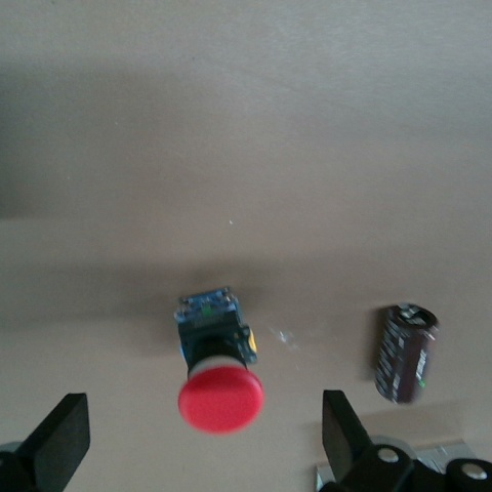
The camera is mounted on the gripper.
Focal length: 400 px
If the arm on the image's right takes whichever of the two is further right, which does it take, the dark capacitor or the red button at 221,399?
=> the dark capacitor
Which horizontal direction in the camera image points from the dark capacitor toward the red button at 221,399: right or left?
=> left
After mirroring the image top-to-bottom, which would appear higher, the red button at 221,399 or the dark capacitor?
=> the red button
